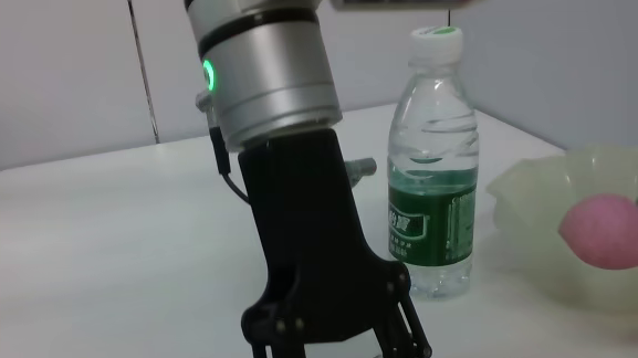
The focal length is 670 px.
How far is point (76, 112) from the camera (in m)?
0.815
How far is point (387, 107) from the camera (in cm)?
91.1
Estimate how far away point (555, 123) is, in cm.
72.7
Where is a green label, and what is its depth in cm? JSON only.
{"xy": [432, 227], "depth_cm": 44.6}
